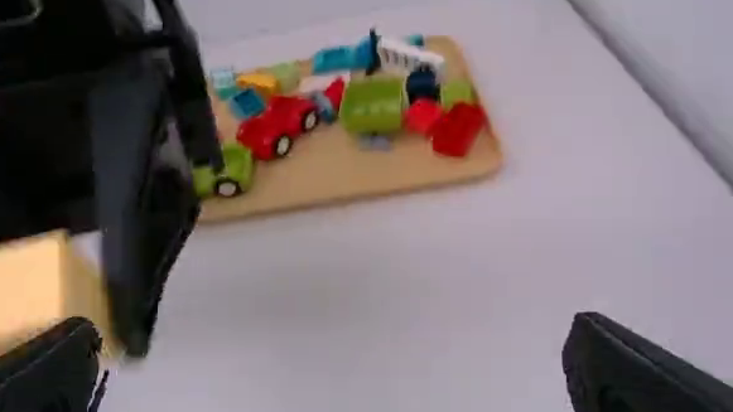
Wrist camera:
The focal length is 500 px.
The Euclidean distance from the gripper fingertips to the wooden tray near [324, 169] is 434 millimeters.
In this image, the green car near [235, 178] sits on the gripper's left.
Moving straight along its axis, the tool tip reaches the level of the green car near [235, 178] after 379 millimeters.
